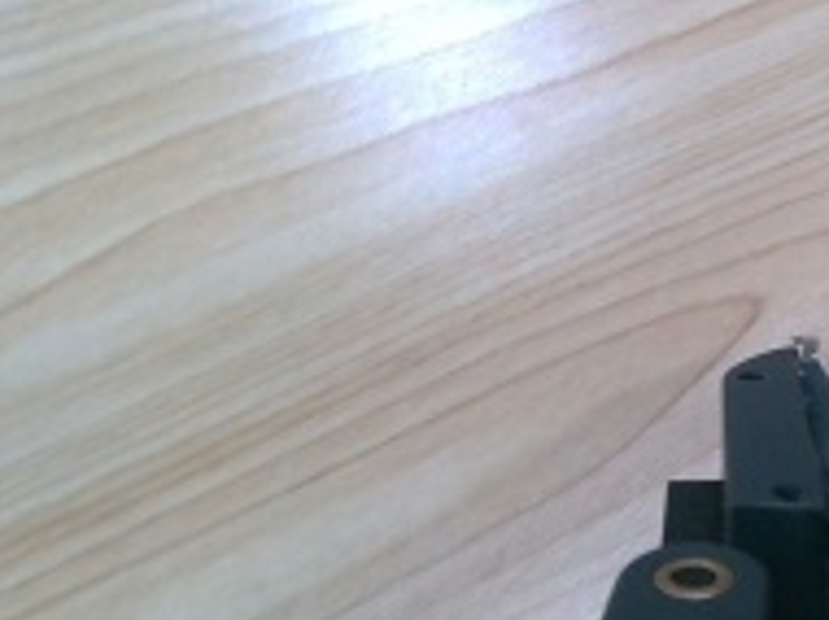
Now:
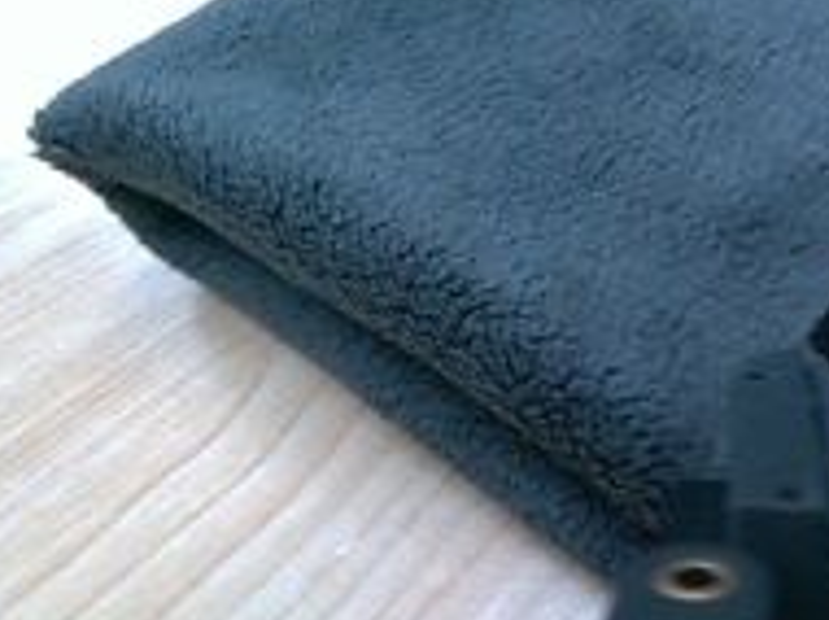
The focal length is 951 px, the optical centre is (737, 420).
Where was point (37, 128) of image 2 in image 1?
out of view
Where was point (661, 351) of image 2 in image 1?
out of view
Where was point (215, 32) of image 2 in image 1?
out of view
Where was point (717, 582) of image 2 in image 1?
on the gripper
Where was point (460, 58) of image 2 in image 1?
out of view
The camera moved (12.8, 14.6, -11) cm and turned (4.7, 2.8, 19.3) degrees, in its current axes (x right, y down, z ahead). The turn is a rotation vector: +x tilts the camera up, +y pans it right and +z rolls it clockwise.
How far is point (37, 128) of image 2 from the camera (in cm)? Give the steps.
Same point in image 1: out of view, so can't triangulate
Depth by eye ≈ 14.1 cm
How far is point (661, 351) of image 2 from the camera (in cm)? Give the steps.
Same point in image 1: out of view, so can't triangulate
Depth by eye ≈ 10.8 cm
